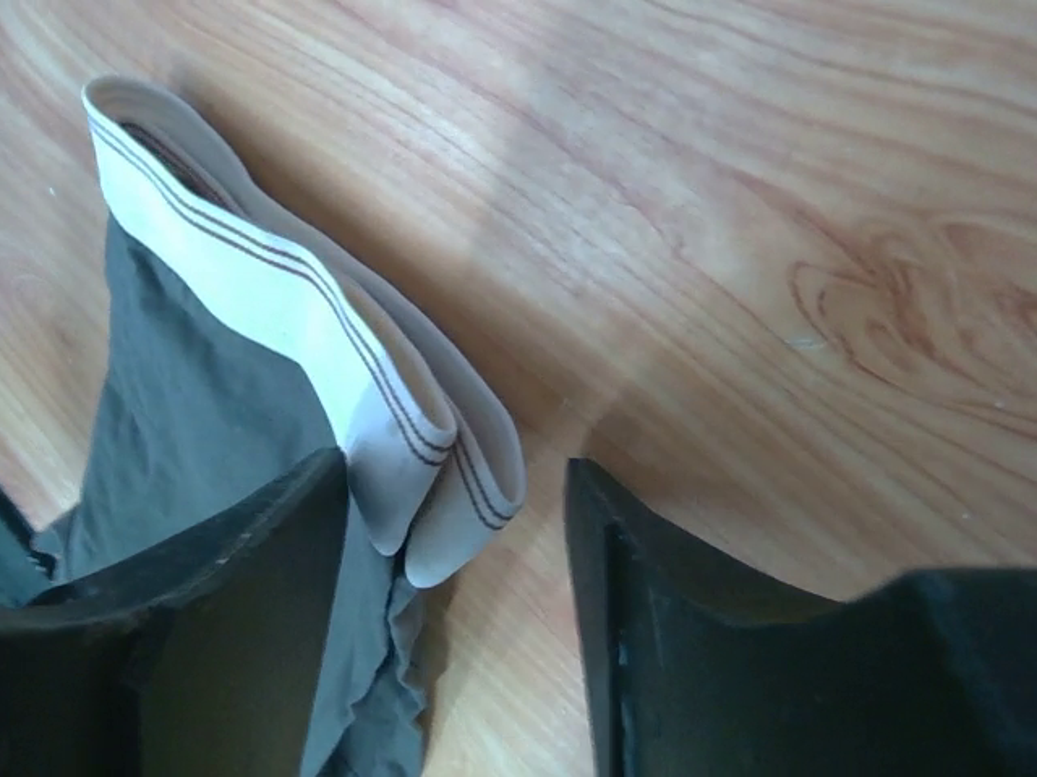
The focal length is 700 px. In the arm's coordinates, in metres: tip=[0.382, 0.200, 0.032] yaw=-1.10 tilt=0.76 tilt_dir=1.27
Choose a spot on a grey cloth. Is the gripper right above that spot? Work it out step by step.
Grey cloth: pixel (209, 420)
Going straight down, the gripper lands at: (454, 468)
Error right in the image ≈ -0.098 m
Error up in the image ≈ -0.015 m (measured in the arm's xy plane; from this camera angle, the point appears above the landing spot)
Image right, in the arm's axes = (cos(yaw), sin(yaw)) = (cos(-1.10), sin(-1.10)) = (0.454, -0.891)
Image up, in the arm's axes = (-sin(yaw), cos(yaw)) = (0.891, 0.454)
Move = error right × image right + error up × image up = -0.098 × (0.454, -0.891) + (-0.015) × (0.891, 0.454) = (-0.058, 0.081) m
Target = tip + move = (0.382, 0.200) + (-0.058, 0.081) = (0.324, 0.281) m
Distance to move = √((-0.058)² + 0.081²) = 0.100 m
Lined up (within 0.02 m)? 0.100 ≥ 0.02, so no
